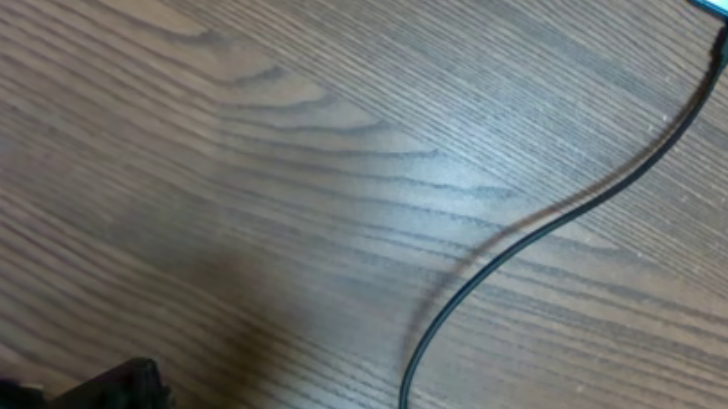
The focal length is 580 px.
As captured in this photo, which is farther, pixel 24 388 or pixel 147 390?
pixel 24 388

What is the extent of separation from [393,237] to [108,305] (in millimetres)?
150

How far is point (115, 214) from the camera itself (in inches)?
12.54

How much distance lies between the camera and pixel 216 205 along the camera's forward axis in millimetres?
318

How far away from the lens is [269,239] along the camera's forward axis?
318 millimetres

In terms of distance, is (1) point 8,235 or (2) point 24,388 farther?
(1) point 8,235

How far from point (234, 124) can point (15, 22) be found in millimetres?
118

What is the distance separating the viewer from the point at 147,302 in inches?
12.59

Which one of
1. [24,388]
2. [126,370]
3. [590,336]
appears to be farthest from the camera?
[590,336]

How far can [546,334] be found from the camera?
31.8 centimetres

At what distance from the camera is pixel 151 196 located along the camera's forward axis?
31.8cm

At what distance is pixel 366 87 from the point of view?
315 millimetres

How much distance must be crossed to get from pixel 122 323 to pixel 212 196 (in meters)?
0.08

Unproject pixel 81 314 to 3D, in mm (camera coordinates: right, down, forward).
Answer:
(-142, 56, 320)

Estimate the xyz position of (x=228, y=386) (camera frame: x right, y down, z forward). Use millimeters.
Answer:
(-69, 95, 321)

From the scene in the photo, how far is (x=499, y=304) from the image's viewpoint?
0.32 metres

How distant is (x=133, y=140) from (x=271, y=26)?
0.303 ft

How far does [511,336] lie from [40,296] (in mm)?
246

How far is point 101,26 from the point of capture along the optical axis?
1.036 feet

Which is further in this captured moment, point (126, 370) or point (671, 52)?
point (671, 52)

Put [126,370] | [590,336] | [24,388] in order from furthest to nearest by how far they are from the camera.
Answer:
[590,336], [24,388], [126,370]

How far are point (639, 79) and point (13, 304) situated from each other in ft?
1.16

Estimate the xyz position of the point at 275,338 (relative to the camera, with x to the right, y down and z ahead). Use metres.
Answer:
(-0.045, 0.070, 0.320)
